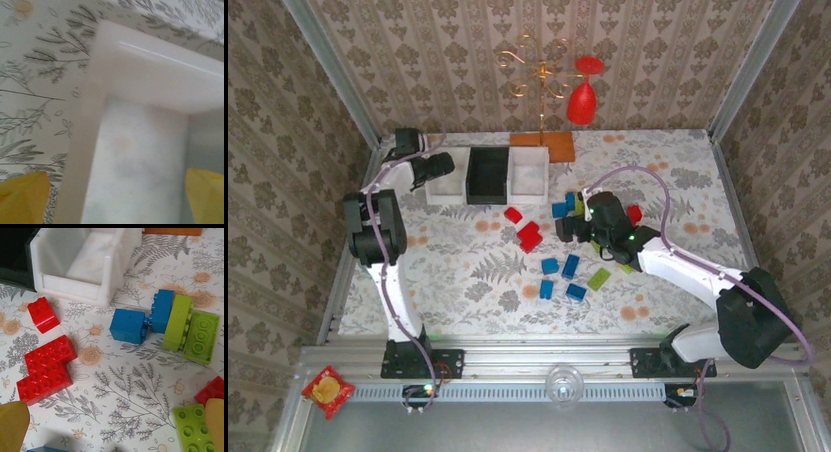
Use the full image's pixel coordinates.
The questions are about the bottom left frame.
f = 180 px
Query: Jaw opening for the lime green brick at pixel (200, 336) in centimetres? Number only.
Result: 3.3
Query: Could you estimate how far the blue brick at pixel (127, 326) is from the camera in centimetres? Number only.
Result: 22.2
